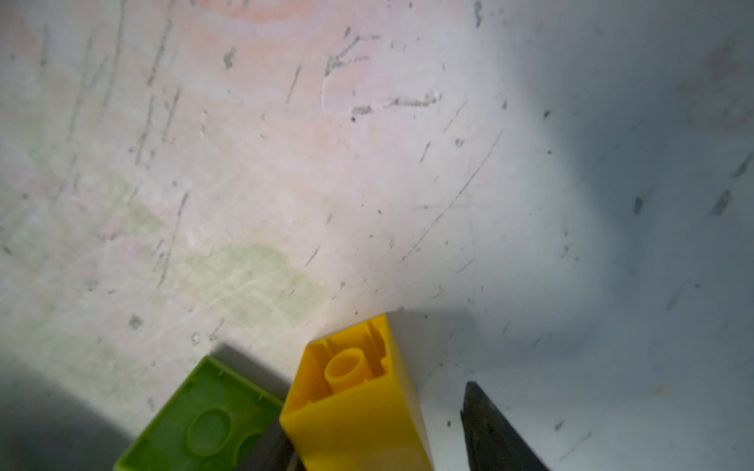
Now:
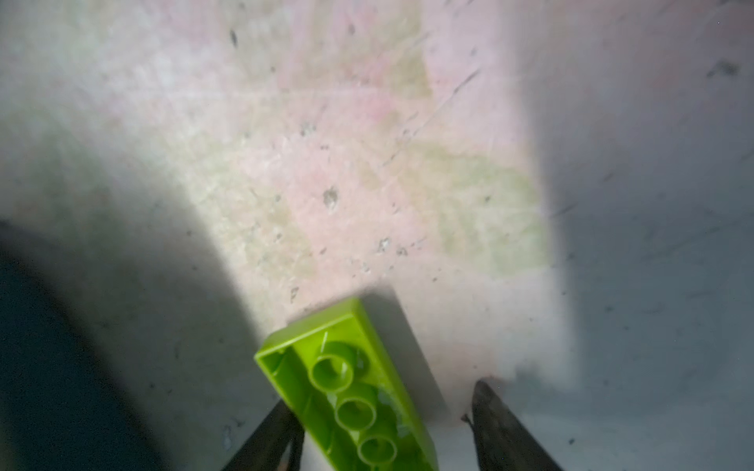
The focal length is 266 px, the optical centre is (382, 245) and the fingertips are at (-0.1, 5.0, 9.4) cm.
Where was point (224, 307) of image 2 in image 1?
[105, 436]
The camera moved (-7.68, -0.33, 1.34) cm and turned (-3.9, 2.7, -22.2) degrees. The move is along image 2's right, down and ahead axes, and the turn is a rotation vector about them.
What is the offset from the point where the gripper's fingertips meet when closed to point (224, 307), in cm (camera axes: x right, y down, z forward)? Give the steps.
In image 1: (105, 436)
Lens distortion: small
Corrected for the turn = (105, 436) rotated by (3.9, -2.7, 22.2) degrees = (37, 299)
Shift in x = 37 - 224 = -187 px
Pixels from centre = 37 - 382 = -345 px
Depth = (focal length * move right - pixels from centre * move ahead) / shift = (266 * (-7.68) - (-345) * 1.34) / (-187) = (-2042.88 - (-462.3)) / (-187) = -1580.58 / (-187) = 8.5 cm
Right of the camera ~ -5.0 cm
Down from the camera ~ 1.8 cm
Offset = (right, down, depth) - fingertips = (-5.0, 1.8, 8.5) - (-0.1, 5.0, 9.4) = (-4.9, -3.2, -0.9) cm
Between the fingers? no
